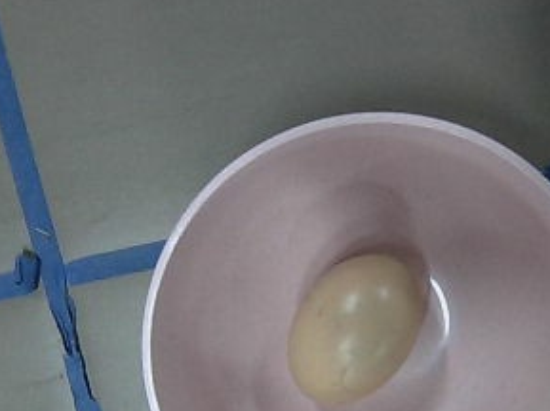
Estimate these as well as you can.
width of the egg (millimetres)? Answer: 40 millimetres.
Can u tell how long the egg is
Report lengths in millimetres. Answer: 58 millimetres.
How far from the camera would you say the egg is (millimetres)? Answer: 303 millimetres.
